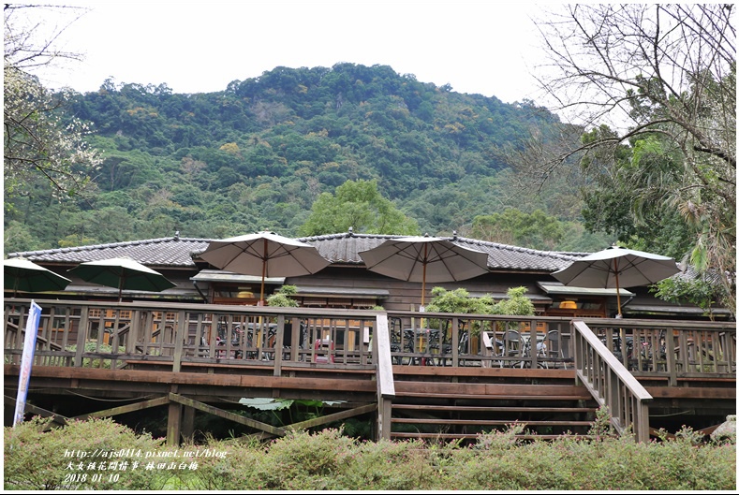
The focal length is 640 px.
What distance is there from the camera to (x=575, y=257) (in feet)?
59.8

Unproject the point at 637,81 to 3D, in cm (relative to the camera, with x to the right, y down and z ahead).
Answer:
(363, -225, 867)

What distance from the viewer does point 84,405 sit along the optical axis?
9.80 m

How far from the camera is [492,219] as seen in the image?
3956cm

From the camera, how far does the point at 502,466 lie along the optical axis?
5079 mm

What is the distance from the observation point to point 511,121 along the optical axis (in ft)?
153

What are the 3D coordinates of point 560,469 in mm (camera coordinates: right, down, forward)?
(1534, 1782, 5141)

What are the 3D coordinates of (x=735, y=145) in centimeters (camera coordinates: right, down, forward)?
(401, -112, 700)

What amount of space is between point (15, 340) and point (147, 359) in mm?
1924

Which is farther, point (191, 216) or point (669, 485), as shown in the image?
point (191, 216)

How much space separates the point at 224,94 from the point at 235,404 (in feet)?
176

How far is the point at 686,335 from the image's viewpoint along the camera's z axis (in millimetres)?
9372

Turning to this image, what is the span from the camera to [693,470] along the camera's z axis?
17.1ft

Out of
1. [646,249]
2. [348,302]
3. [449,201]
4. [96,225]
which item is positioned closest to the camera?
[348,302]

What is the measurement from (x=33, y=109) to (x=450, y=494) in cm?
802

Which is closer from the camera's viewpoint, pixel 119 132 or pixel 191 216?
pixel 191 216

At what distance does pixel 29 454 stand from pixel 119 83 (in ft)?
165

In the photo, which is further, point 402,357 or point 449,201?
point 449,201

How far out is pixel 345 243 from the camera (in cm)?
1831

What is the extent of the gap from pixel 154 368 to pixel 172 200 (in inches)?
1307

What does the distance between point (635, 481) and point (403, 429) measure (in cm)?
329

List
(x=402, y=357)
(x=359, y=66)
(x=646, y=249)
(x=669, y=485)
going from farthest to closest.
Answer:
(x=359, y=66)
(x=646, y=249)
(x=402, y=357)
(x=669, y=485)

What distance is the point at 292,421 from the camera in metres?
8.78
